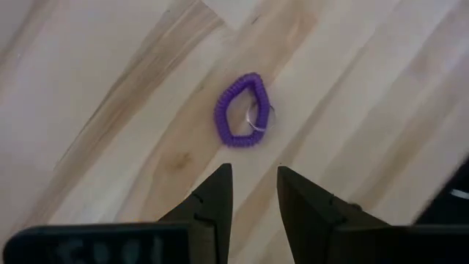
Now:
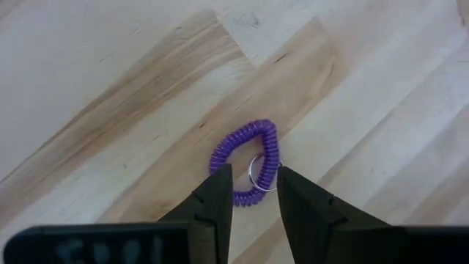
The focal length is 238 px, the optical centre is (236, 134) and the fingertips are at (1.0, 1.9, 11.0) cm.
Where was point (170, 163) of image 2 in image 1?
[184, 120]
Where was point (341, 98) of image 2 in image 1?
[314, 44]
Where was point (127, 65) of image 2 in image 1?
[133, 50]
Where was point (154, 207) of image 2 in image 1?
[179, 157]
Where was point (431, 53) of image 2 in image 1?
out of view
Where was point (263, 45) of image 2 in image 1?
[239, 9]
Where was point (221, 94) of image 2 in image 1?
[212, 58]
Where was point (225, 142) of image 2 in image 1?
[223, 97]
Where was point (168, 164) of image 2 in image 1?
[182, 121]
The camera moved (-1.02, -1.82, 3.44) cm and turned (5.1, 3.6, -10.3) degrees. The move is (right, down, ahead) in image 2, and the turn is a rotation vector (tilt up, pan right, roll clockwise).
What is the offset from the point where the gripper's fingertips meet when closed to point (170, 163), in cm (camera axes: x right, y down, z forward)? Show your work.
Match in image 1: (184, 120)
Lens distortion: small
With the camera's turn undone = (184, 120) rotated by (-5.1, -3.6, 10.3) degrees = (170, 131)
Shift in y = 131 - 163 = -32 px
Pixels from centre = 131 - 134 = -3 px
Depth = (focal length × move down - pixels from centre × move ahead) / shift = (238 × (-1.82) - (-3) × 3.44) / (-32) = (-433.16 - (-10.32)) / (-32) = -422.84 / (-32) = 13.2 cm
Right of the camera = (x - centre x) × depth / focal length = (170 - 236) × 13.2 / 238 = -3.7 cm
Down from the camera = (y - centre y) × depth / focal length = (163 - 134) × 13.2 / 238 = 1.6 cm
Offset = (right, down, depth) - fingertips = (-3.7, 1.6, 13.2) - (1.0, 1.9, 11.0) = (-4.7, -0.3, 2.2) cm
If I closed now, would that point be between the fingertips? no
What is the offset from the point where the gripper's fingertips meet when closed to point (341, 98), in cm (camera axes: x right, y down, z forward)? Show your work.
Match in image 1: (314, 44)
Lens distortion: small
With the camera's turn undone = (314, 44) rotated by (-5.1, -3.6, 10.3) degrees = (308, 82)
Shift in x = 308 - 341 = -33 px
Pixels from centre = 308 - 236 = 72 px
Depth = (focal length × move right - pixels from centre × move ahead) / shift = (238 × (-1.02) - 72 × 3.44) / (-33) = (-242.76 - 247.68) / (-33) = -490.44 / (-33) = 14.9 cm
Right of the camera = (x - centre x) × depth / focal length = (341 - 236) × 14.9 / 238 = 6.6 cm
Down from the camera = (y - centre y) × depth / focal length = (98 - 134) × 14.9 / 238 = -2.3 cm
Offset = (right, down, depth) - fingertips = (6.6, -2.3, 14.9) - (1.0, 1.9, 11.0) = (5.6, -4.2, 3.9) cm
If I closed now, would that point be between the fingertips? no
